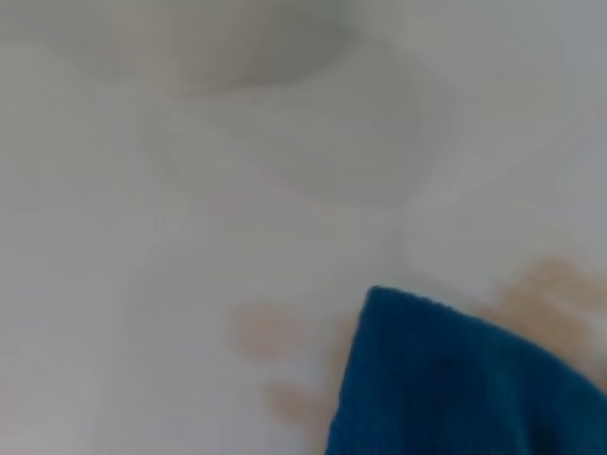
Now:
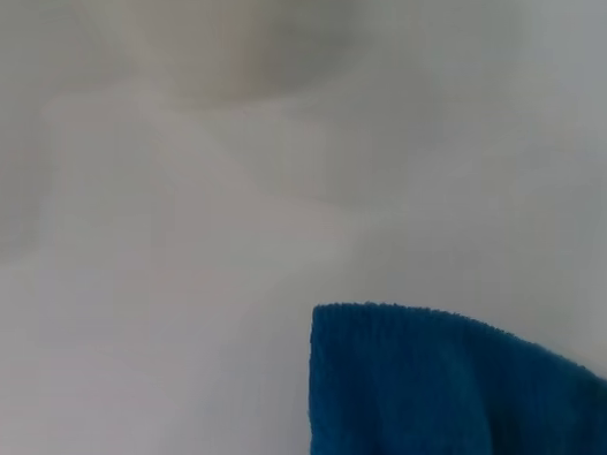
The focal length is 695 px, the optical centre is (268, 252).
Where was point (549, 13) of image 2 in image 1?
[603, 37]
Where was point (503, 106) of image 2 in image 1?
[557, 126]
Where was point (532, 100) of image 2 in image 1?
[584, 123]
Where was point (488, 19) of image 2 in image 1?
[546, 36]
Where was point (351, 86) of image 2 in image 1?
[410, 92]
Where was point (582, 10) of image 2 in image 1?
out of view
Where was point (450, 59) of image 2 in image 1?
[508, 73]
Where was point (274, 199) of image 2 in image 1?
[329, 204]
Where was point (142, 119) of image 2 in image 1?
[189, 107]
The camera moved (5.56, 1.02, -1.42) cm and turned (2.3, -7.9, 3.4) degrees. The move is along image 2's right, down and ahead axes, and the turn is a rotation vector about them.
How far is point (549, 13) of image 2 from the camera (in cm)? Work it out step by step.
Same point in image 1: (603, 37)
Lens distortion: small
With the camera's turn undone = (603, 37) rotated by (-2.3, 7.9, -3.4) degrees = (711, 28)
Shift in x = 711 - 549 = 162 px
Pixels from centre = 711 - 268 = 443 px
Depth = (focal length * move right - pixels from centre * move ahead) / shift = (695 * 5.56 - 443 * (-1.42)) / 162 = (3864.2 - (-629.06)) / 162 = 4493.26 / 162 = 27.7 cm
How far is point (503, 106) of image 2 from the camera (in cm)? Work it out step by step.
Same point in image 1: (557, 126)
Lens distortion: small
With the camera's turn undone = (557, 126) rotated by (-2.3, 7.9, -3.4) degrees = (666, 126)
Shift in x = 666 - 503 = 163 px
Pixels from centre = 666 - 268 = 398 px
Depth = (focal length * move right - pixels from centre * move ahead) / shift = (695 * 5.56 - 398 * (-1.42)) / 163 = (3864.2 - (-565.16)) / 163 = 4429.36 / 163 = 27.2 cm
